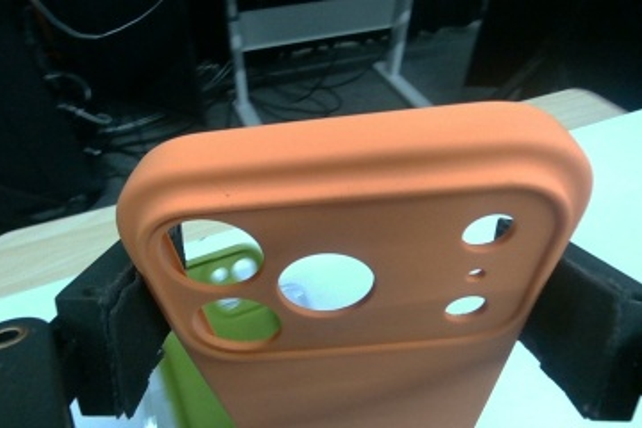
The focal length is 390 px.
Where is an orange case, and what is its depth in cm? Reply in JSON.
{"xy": [368, 186], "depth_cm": 5.8}
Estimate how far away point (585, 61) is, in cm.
129.5
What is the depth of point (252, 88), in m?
1.804
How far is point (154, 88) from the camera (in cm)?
138.0
